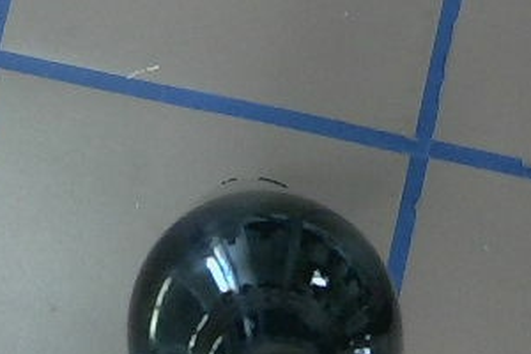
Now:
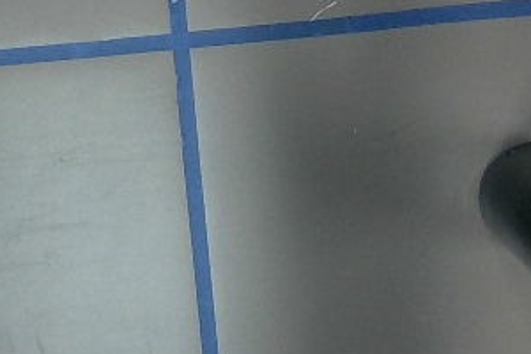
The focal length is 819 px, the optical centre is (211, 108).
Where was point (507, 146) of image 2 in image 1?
hidden
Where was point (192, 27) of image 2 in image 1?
[3, 46]
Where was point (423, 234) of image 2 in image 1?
hidden
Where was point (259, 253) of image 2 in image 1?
out of view
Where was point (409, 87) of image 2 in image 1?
[206, 178]
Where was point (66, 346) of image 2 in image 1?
out of view
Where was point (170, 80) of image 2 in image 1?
out of view
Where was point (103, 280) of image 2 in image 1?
out of view
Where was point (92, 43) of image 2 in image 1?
out of view
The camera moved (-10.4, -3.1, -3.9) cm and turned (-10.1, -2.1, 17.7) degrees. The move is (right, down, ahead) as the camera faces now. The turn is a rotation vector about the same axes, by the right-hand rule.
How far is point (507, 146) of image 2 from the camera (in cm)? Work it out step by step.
Same point in image 1: hidden, so can't triangulate
Depth by eye ≈ 48.3 cm
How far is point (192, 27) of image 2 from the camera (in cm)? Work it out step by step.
Same point in image 1: (3, 46)
Lens distortion: small
Corrected for the turn = (3, 46) rotated by (10.1, 2.1, -17.7) degrees = (-1, -36)
Parallax in x = -1 − 192 = -193 px
Pixels from centre = -1 − 211 = -212 px
Depth = (focal length × move right − pixels from centre × move ahead) ÷ parallax = (819 × (-10.4) − (-212) × (-3.9)) ÷ (-193) = (-8517.6 − 826.8) ÷ (-193) = -9344.4 ÷ (-193) = 48.4 cm
